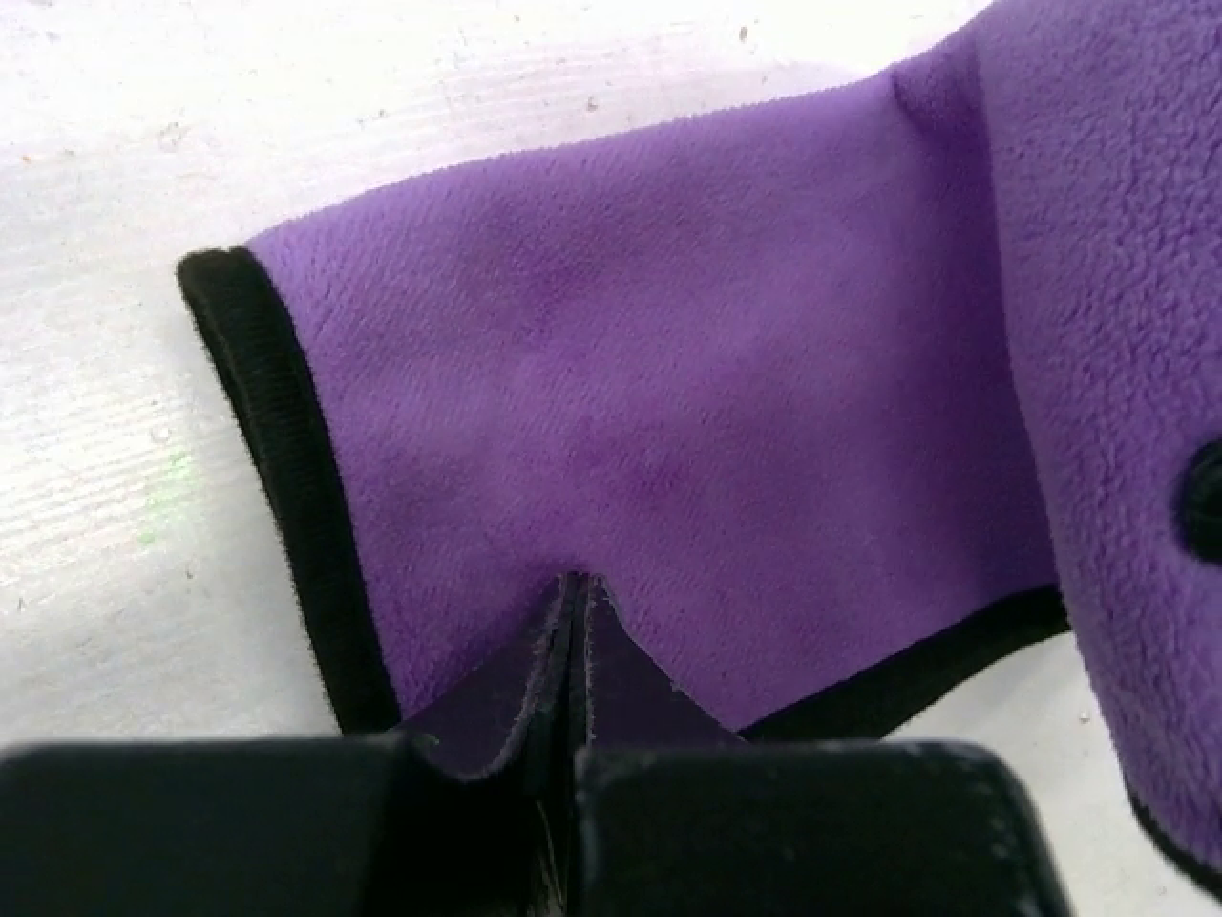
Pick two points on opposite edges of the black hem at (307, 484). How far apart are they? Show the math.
True span ≈ 1.2 cm
Opposite edges: (268, 499), (338, 473)
Apparent span = √((338 − 268)² + (499 − 473)²) = 75 px
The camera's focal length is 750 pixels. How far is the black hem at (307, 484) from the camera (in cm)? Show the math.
Distance from the camera = focal length × true span ÷ apparent span = 750 × 1.2 ÷ 75 = 12.0 cm
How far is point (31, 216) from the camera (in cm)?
12.8
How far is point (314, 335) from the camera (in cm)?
12.5
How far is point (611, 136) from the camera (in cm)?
15.7
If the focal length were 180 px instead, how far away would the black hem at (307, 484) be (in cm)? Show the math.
Distance from the camera = focal length × true span ÷ apparent span = 180 × 1.2 ÷ 75 = 2.9 cm
